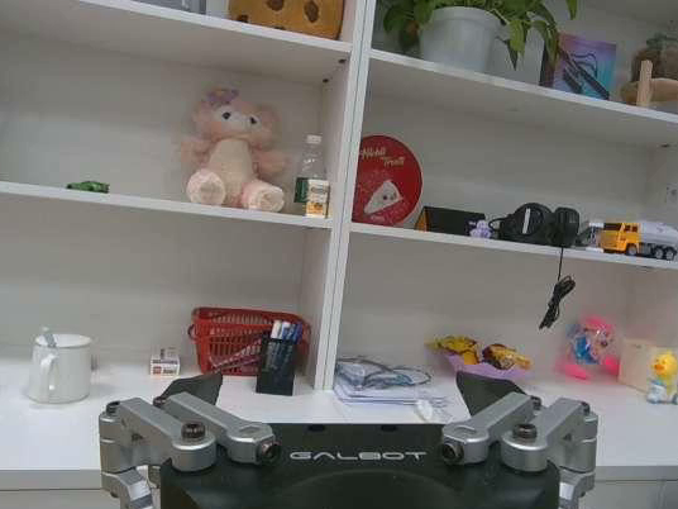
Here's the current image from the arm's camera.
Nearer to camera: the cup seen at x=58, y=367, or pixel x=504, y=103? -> cup seen at x=58, y=367
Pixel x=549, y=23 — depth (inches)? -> 45.0
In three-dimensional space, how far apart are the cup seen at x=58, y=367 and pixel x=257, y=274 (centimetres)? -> 52.1
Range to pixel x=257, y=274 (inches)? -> 47.1
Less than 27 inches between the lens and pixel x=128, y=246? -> no
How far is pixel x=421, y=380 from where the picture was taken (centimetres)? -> 109.7
